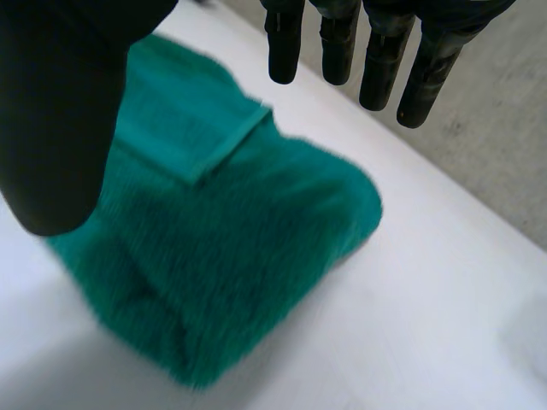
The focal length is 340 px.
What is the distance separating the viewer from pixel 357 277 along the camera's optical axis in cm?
23.5

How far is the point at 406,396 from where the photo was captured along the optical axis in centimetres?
17.7

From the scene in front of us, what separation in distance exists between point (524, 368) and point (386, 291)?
0.407ft

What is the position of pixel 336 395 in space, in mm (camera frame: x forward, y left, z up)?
(158, -31, -91)

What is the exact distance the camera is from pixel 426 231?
1.158ft

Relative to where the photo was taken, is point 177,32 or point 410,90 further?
point 177,32

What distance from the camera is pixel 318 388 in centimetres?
15.6

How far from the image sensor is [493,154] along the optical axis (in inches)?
22.22

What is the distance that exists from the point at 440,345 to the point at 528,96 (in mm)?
492

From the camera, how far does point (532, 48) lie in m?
0.507

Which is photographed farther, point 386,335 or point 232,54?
point 232,54

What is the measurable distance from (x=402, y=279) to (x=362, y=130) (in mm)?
336

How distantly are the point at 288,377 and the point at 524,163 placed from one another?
1.902 ft

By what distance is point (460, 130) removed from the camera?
58.5cm

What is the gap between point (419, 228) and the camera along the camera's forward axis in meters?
0.350

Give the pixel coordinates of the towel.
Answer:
(232,257)

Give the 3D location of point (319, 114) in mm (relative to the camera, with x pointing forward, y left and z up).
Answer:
(482, -70, 126)

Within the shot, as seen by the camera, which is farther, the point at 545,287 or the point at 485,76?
the point at 485,76
